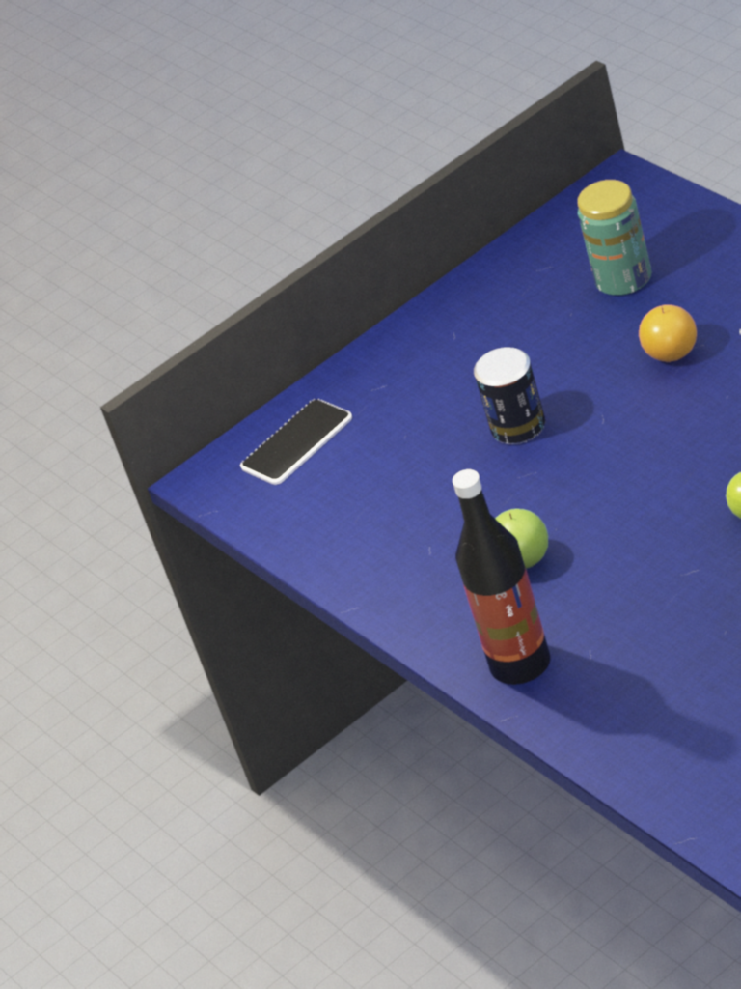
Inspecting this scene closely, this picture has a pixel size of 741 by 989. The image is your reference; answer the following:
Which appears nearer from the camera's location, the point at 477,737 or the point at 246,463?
the point at 246,463

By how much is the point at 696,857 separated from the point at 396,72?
2.79 metres

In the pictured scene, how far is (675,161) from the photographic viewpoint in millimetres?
5327

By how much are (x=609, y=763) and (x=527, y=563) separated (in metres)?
0.34

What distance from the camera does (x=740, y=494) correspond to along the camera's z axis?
3.62m

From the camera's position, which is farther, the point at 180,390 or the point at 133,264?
the point at 133,264

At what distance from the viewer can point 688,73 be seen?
18.124ft

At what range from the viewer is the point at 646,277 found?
4.05m

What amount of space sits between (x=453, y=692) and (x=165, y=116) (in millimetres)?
2546

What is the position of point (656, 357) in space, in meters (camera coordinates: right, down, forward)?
(0.378, -0.180, 3.906)

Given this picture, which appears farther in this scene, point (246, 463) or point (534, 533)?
point (246, 463)

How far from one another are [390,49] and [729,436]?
7.350 feet

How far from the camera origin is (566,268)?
4134mm

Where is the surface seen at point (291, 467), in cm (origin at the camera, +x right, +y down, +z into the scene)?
(-10.5, -3.5, 394.2)

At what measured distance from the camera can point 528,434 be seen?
386.5cm

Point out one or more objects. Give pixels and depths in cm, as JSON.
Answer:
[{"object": "phone", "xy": [295, 441], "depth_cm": 398.0}, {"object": "bottle", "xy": [498, 589], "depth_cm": 344.6}]

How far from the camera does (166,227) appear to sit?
219.11 inches

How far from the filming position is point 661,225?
415.4 cm
